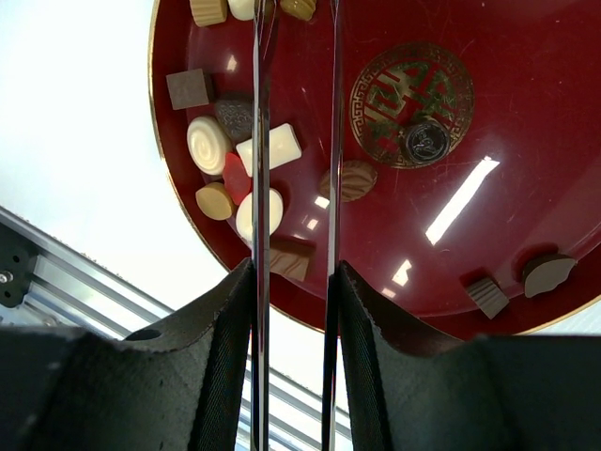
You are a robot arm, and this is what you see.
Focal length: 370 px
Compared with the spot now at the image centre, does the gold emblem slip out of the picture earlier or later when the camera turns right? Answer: later
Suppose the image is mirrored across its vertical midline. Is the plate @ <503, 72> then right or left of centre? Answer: left
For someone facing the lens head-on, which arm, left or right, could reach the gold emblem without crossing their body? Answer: left
